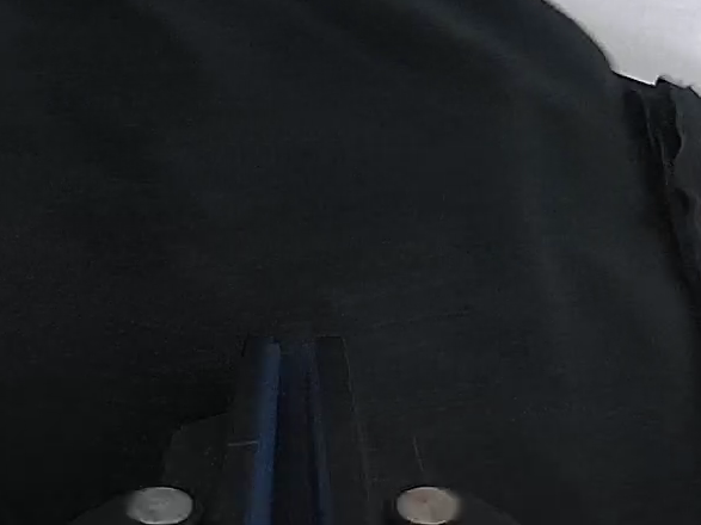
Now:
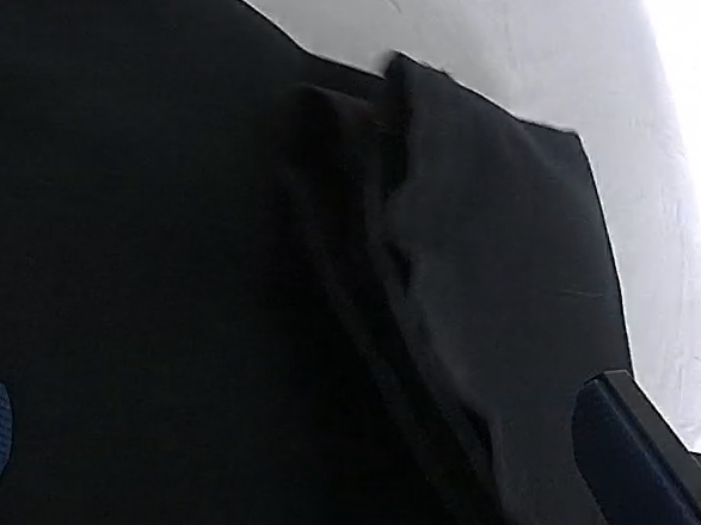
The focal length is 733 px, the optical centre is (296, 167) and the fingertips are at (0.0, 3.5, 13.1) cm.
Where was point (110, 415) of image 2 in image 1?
[569, 282]
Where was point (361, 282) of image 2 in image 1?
[664, 210]
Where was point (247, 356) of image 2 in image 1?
[630, 254]
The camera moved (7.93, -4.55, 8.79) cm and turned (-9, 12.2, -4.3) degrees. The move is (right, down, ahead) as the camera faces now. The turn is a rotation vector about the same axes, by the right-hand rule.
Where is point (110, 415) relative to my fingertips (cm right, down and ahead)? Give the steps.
In image 1: (569, 282)
Lens distortion: too large to triangulate
Depth by eye ≈ 13.6 cm
Right of the camera ≈ -3.7 cm
Down from the camera ≈ 4.9 cm
Offset = (right, down, depth) - fingertips = (-3.7, 4.9, 13.6) - (0.0, 3.5, 13.1) = (-3.7, 1.4, 0.5) cm
Between the fingers? maybe
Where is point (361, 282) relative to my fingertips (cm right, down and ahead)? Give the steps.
In image 1: (664, 210)
Lens distortion: large, but it mostly cancels out here
Corrected for the turn = (664, 210) rotated by (9, -12.2, 4.3) degrees = (485, 115)
Shift in y = 115 - 282 = -167 px
Pixels from centre = 115 - 167 = -52 px
Depth = (focal length · move down - pixels from centre · move ahead) / shift = (733 · (-4.55) - (-52) · 8.79) / (-167) = (-3335.15 - (-457.08)) / (-167) = -2878.07 / (-167) = 17.2 cm
Right of the camera = (x - centre x) · depth / focal length = (361 - 296) · 17.2 / 733 = 1.5 cm
Down from the camera = (y - centre y) · depth / focal length = (282 - 167) · 17.2 / 733 = 2.7 cm
Offset = (right, down, depth) - fingertips = (1.5, 2.7, 17.2) - (0.0, 3.5, 13.1) = (1.5, -0.8, 4.1) cm
Between the fingers? no
